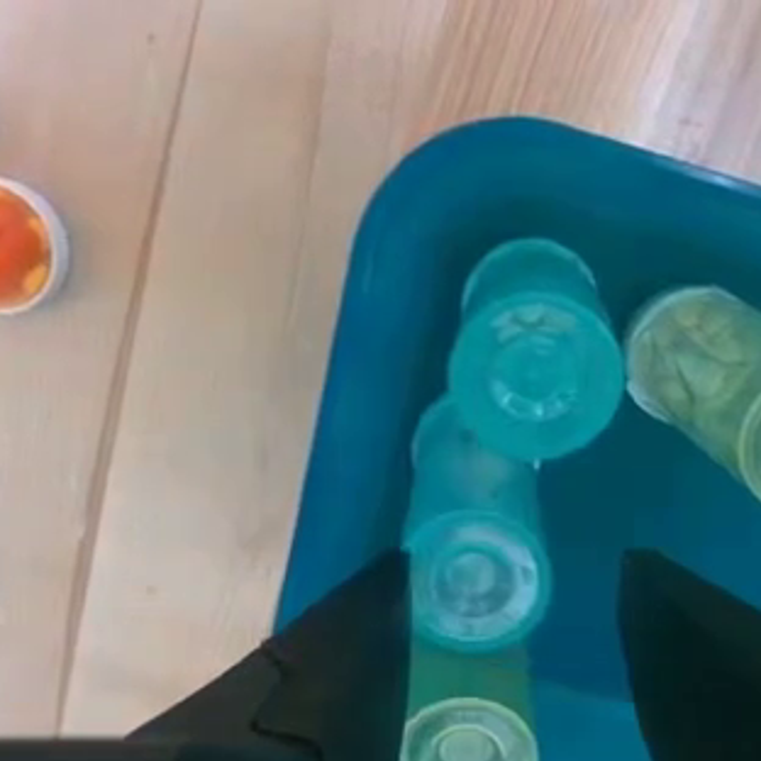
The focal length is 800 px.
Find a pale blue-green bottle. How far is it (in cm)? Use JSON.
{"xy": [532, 357], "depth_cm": 10.0}
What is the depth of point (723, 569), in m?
0.180
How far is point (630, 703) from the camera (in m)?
0.192
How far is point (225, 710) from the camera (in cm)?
6.3
